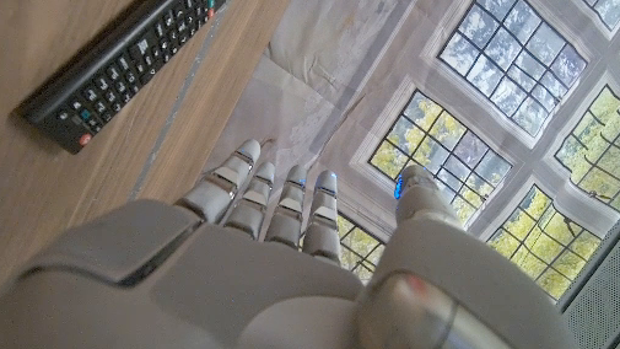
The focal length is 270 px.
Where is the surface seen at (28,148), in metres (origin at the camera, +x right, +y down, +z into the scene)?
(-0.162, -0.014, 0.150)

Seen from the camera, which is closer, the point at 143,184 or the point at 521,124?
the point at 143,184

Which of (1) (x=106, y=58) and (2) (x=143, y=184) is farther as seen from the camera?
(2) (x=143, y=184)

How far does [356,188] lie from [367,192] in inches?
0.99

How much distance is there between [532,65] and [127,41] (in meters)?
0.70

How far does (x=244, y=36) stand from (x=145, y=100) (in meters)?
0.20

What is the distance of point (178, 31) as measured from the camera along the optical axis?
7.59 inches

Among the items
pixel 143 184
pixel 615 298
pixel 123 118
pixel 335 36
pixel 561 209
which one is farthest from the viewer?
pixel 615 298

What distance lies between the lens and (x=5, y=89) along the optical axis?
0.12m

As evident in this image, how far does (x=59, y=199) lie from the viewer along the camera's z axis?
7.67 inches

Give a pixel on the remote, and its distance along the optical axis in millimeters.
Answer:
[128, 54], 162 millimeters

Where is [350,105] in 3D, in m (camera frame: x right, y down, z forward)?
(0.080, -0.128, 0.556)

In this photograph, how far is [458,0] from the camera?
21.10 inches

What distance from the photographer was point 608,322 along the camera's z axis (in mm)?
1071

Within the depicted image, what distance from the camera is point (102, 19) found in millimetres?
154

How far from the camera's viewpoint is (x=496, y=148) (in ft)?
1.95

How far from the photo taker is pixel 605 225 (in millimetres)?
654
